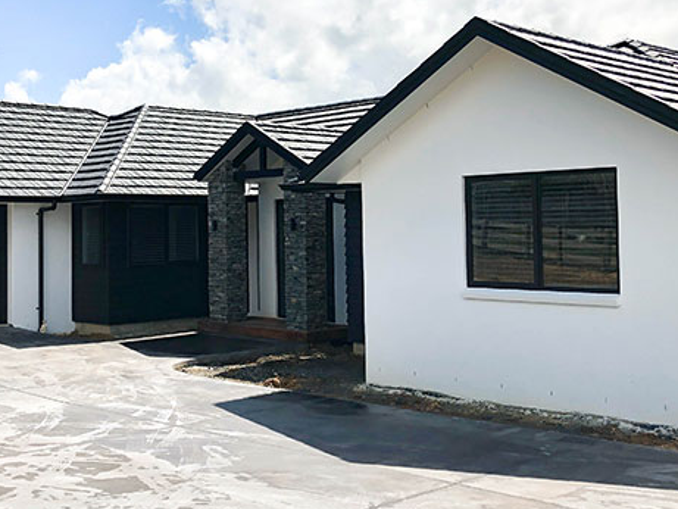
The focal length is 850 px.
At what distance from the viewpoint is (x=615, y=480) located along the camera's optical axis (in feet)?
25.2

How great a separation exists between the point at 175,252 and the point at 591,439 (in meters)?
11.7

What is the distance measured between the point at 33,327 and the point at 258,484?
13.2 metres

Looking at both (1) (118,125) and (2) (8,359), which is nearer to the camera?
(2) (8,359)

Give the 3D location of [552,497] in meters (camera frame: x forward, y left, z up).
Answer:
(7.12, -1.66, -1.92)

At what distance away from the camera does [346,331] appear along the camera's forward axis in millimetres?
16447

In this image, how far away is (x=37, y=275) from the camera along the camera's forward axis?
18980 mm

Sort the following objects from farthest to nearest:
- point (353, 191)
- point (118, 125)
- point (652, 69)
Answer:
point (118, 125) > point (353, 191) > point (652, 69)

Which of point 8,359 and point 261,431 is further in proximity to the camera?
point 8,359

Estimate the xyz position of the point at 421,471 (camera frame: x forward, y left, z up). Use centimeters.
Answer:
(790, -72, -193)

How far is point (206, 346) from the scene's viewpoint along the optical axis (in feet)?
53.8

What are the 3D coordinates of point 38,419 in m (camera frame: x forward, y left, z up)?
(9.80, 3.52, -1.95)

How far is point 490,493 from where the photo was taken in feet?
23.7

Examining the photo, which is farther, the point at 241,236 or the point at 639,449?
the point at 241,236

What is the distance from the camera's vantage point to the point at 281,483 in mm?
7404

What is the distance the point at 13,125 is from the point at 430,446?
15794mm

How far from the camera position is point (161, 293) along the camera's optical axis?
1850 centimetres

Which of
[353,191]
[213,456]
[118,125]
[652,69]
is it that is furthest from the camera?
[118,125]

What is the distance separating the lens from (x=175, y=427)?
31.2 feet

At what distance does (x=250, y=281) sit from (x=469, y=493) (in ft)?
40.7

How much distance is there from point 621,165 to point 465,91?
2206mm

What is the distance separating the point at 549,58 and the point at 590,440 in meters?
4.08

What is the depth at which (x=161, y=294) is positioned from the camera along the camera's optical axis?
1851 centimetres
